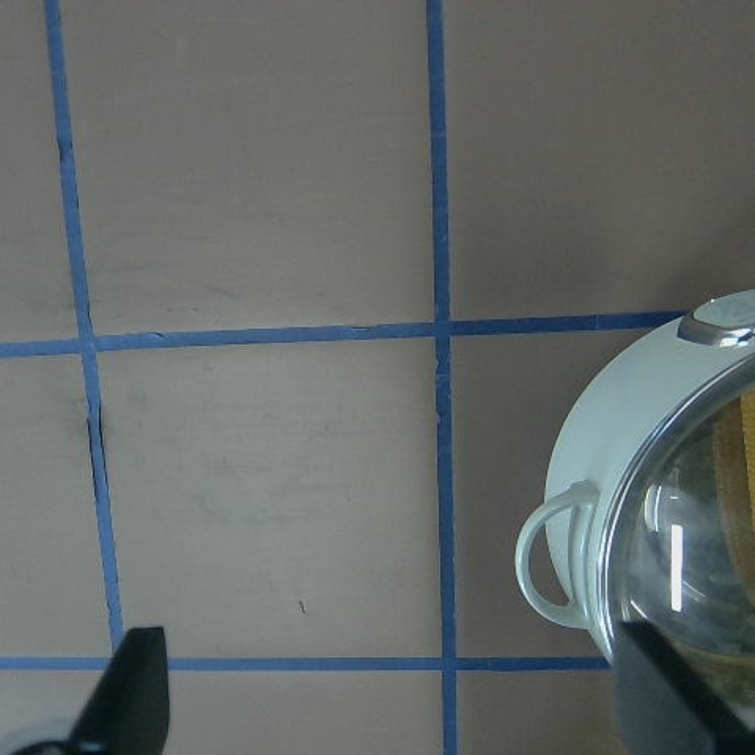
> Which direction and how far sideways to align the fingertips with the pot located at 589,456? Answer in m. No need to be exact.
For the pot located at 589,456: 0.13 metres to the right.
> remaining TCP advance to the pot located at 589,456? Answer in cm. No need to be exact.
23 centimetres in the pointing direction.
